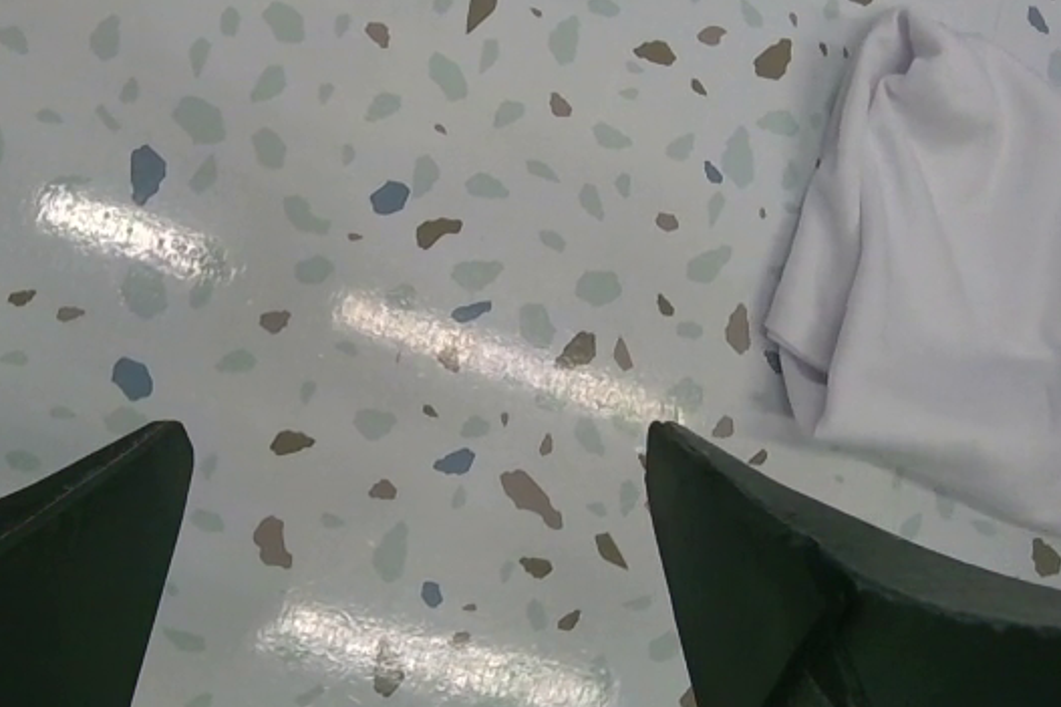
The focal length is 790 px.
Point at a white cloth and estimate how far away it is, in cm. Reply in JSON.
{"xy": [931, 315], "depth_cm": 35.5}
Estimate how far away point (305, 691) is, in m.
0.277
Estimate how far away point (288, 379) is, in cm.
28.6
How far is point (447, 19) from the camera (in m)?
0.315
